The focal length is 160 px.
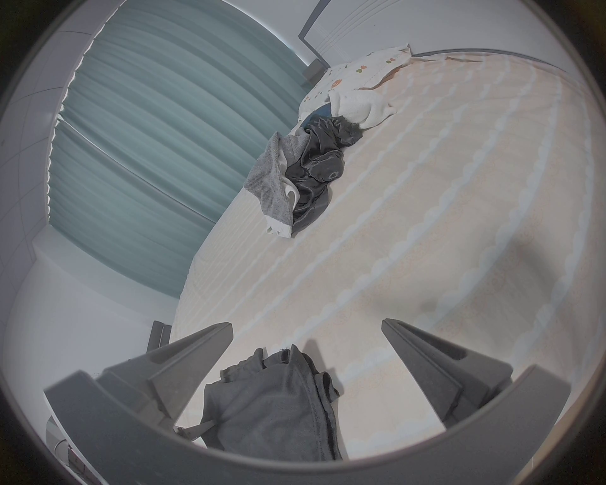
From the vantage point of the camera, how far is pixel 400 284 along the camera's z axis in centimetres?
15.3

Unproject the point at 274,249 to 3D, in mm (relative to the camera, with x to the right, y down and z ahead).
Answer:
(-64, 16, 367)

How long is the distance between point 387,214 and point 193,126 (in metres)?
1.629

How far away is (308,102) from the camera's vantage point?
74.3 cm

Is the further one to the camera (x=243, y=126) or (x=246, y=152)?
(x=246, y=152)

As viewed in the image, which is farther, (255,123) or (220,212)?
(220,212)

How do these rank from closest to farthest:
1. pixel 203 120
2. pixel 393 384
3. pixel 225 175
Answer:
pixel 393 384 < pixel 203 120 < pixel 225 175

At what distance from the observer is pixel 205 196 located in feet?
4.733

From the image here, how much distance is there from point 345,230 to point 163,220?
1.976m

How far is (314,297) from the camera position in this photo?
22.7cm

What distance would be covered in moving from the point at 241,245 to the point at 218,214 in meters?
1.291

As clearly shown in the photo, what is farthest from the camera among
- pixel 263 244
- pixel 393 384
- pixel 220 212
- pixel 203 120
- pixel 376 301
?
pixel 220 212

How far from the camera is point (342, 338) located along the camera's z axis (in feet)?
0.553

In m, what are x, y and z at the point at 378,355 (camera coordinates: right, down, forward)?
(0.075, 0.110, 0.133)

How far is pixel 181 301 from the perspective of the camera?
3.302 ft

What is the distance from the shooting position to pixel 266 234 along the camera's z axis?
43.9 cm

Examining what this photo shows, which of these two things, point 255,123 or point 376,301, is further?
point 255,123

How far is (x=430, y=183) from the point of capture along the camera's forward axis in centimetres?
17.2

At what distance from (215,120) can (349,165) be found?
1.413 m

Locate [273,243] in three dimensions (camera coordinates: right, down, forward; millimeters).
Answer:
(-71, 2, 388)

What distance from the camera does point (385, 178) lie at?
0.233 m

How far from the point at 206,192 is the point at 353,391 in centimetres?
175.2

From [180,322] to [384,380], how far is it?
1105 mm
